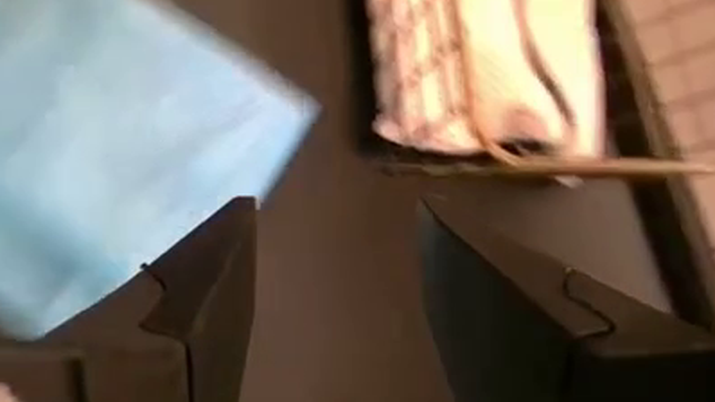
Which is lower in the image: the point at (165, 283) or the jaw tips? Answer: the point at (165, 283)
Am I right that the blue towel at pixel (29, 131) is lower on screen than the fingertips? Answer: no
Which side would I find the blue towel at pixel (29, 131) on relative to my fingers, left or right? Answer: left
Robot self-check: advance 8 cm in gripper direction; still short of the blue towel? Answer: yes
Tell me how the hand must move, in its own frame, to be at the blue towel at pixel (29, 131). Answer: 12.6 cm left / 4.5 cm down / 15.6 cm forward
